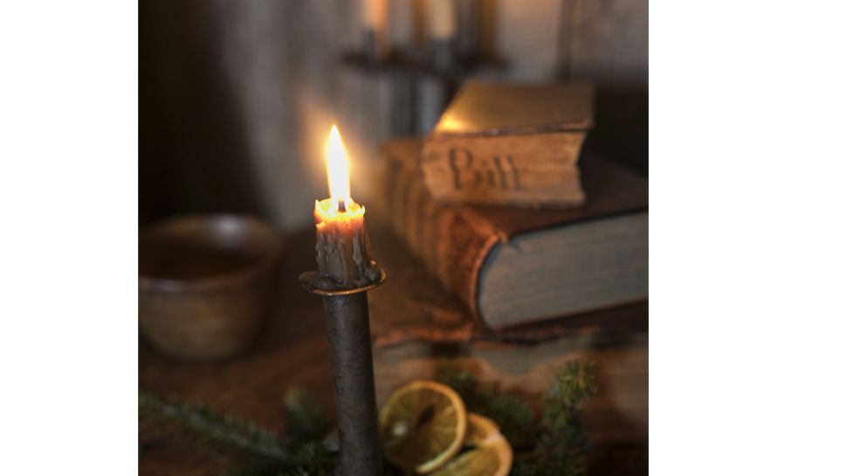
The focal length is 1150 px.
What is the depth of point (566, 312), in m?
0.809
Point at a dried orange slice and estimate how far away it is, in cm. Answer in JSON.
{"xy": [467, 470], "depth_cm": 74.7}
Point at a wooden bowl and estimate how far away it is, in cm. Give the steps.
Pixel: (208, 284)
Opposite edges: (164, 352), (248, 217)
Apparent size = sqrt((248 - 164)**2 + (352 - 217)**2) = 159 px
Physical size ~ 13.6 cm
Distance = focal length * physical size / apparent size = 1150 * 13.6 / 159 = 98.4 cm
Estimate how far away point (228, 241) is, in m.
1.058
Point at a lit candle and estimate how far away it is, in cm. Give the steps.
Pixel: (342, 226)
Opposite edges: (333, 125), (348, 286)
Apparent size = sqrt((348 - 333)**2 + (286 - 125)**2) = 162 px
Physical size ~ 9.0 cm
Distance = focal length * physical size / apparent size = 1150 * 9.0 / 162 = 63.9 cm
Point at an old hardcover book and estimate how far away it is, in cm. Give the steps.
Pixel: (526, 244)
Opposite edges: (392, 224), (647, 262)
Apparent size = sqrt((647 - 392)**2 + (262 - 224)**2) = 258 px
Physical size ~ 17.9 cm
Distance = focal length * physical size / apparent size = 1150 * 17.9 / 258 = 79.8 cm
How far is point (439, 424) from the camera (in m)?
0.766
